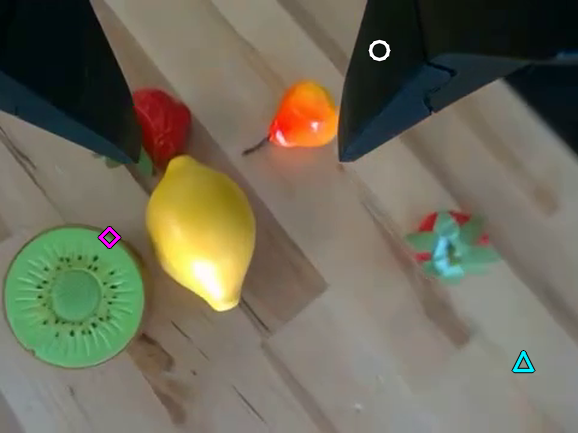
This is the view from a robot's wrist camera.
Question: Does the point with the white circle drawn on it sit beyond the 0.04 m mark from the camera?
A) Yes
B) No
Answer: A

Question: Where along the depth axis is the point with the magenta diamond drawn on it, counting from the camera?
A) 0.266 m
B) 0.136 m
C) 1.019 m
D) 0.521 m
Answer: B

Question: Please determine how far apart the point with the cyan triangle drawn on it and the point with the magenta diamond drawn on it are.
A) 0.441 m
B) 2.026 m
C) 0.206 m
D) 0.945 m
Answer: C

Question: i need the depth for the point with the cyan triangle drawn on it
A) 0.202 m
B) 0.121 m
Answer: A

